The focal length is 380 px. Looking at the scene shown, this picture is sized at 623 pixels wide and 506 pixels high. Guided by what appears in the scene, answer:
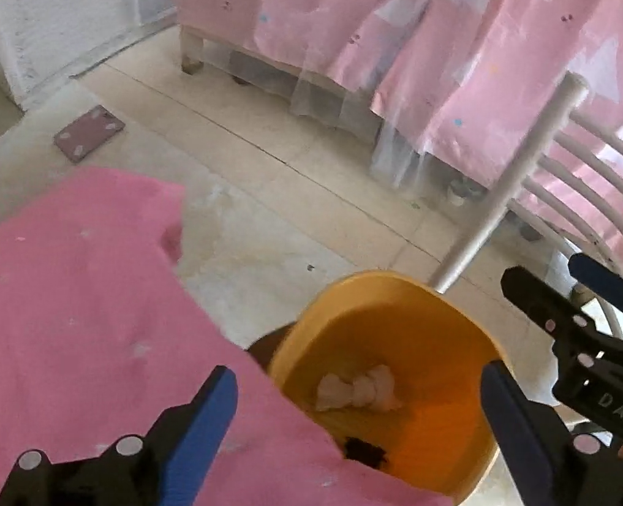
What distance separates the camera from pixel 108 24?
58.31 inches

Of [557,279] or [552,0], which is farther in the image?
[557,279]

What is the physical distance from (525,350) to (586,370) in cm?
111.4

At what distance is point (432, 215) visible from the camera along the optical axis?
125.2 cm

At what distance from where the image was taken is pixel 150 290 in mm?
219

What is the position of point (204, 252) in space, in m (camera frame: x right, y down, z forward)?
(-0.316, -0.005, 1.085)

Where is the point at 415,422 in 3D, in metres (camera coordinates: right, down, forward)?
(0.140, 0.236, 0.473)

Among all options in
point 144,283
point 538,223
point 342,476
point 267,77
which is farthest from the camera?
point 267,77

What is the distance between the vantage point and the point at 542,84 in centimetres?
85.1

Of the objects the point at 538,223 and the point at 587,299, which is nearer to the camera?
the point at 538,223

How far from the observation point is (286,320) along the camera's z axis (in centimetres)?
100.9

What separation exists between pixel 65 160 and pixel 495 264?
1659mm

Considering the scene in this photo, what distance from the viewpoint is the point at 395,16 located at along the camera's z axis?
3.133ft

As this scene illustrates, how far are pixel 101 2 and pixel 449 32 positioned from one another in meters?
1.641

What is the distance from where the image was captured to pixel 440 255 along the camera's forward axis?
46.23 inches

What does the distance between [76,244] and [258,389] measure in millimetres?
161

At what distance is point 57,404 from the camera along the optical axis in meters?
0.173

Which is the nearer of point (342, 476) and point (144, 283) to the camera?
point (342, 476)

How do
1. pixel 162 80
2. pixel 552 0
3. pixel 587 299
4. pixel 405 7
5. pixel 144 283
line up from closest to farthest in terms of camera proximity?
pixel 144 283
pixel 552 0
pixel 405 7
pixel 587 299
pixel 162 80

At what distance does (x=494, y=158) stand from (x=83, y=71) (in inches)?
76.20

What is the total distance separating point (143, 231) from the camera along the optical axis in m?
0.243

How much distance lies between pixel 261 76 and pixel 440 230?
0.912 m

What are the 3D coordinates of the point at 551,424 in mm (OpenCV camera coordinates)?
(56, 41, 70)
